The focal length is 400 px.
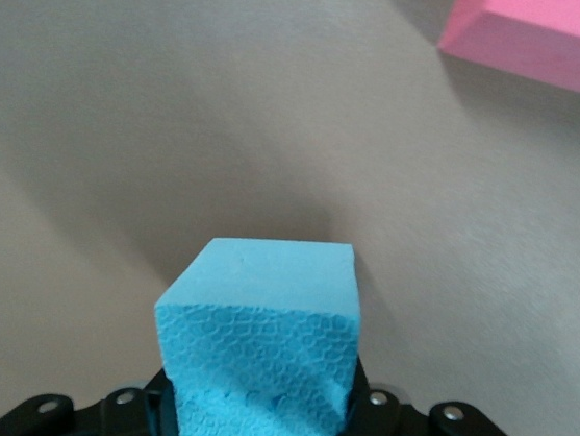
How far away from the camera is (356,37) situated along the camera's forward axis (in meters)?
0.164

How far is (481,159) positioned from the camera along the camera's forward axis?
0.168 meters

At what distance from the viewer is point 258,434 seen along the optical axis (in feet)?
0.401

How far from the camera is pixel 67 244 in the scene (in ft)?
0.673

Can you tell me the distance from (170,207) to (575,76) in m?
0.171

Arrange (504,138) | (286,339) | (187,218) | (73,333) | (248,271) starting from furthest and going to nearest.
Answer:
(73,333), (187,218), (504,138), (248,271), (286,339)

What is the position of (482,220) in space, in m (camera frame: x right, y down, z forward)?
(0.084, 0.001, 0.174)

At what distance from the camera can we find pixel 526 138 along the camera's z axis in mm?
164

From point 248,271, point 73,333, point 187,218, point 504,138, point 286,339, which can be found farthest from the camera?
point 73,333

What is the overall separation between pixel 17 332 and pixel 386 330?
0.654 feet

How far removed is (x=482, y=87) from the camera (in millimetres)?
162

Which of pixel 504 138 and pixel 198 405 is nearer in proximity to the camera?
pixel 198 405

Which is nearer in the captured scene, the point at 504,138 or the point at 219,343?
the point at 219,343

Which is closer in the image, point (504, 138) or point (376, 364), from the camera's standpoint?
point (504, 138)

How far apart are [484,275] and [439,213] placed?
0.036m

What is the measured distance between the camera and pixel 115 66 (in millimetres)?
181

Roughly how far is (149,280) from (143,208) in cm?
3.7

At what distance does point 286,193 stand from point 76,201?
4.13 inches

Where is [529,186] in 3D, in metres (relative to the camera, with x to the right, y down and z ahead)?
(0.101, -0.013, 0.168)

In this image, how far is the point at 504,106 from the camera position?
0.533 ft

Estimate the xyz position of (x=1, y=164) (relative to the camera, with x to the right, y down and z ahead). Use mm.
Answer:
(-143, -27, 200)

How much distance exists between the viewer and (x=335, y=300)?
11.6cm

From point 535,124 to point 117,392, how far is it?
7.10 inches
